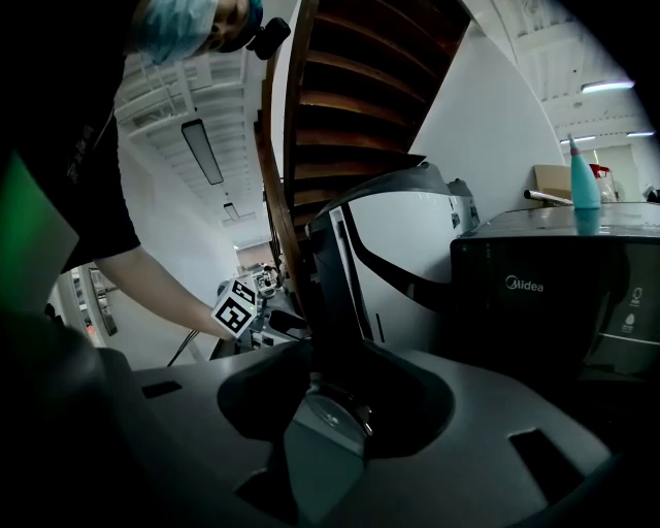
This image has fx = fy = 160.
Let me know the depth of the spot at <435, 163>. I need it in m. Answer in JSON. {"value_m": 1.17}
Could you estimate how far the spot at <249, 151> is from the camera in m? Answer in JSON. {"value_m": 1.83}
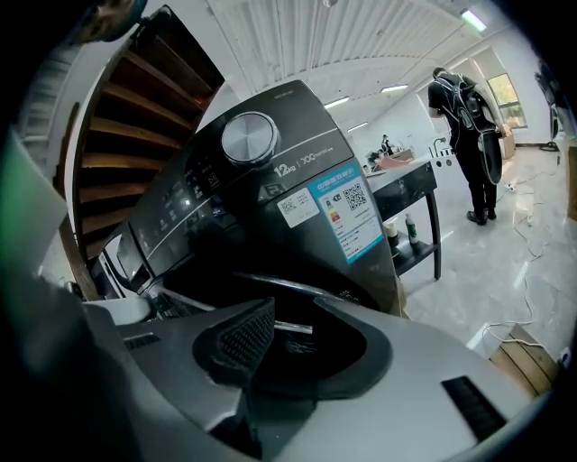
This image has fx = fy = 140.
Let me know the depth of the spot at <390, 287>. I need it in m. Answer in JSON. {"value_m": 0.18}
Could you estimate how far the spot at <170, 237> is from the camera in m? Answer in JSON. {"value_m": 0.16}
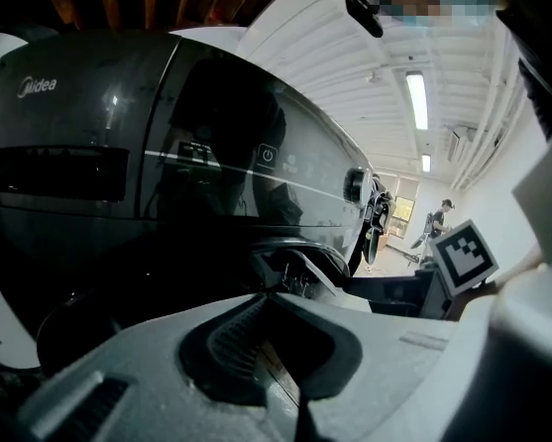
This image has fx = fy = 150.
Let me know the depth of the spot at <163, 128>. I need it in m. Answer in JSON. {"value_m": 0.07}
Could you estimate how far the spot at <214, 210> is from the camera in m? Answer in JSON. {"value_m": 0.11}
